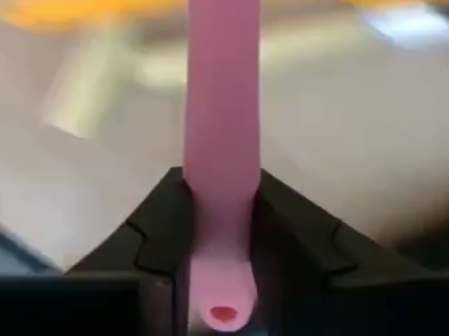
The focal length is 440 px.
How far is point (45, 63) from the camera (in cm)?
23.2
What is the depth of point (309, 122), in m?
0.240
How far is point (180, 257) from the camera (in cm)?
6.5
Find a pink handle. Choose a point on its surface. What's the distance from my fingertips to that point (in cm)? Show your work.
Where the fingertips would meet: pixel (214, 185), depth ≈ 10.9 cm
Pink handle: pixel (222, 124), depth ≈ 9.0 cm
Ahead = object depth - fingertip depth = 9.0 - 10.9 = -1.9 cm
Right of the fingertips ≈ 0.0 cm
Down from the fingertips ≈ -1.6 cm
Straight-line distance = √(ahead² + right² + down²) = √((-1.9)² + 0.0² + (-1.6)²) = 2.5 cm
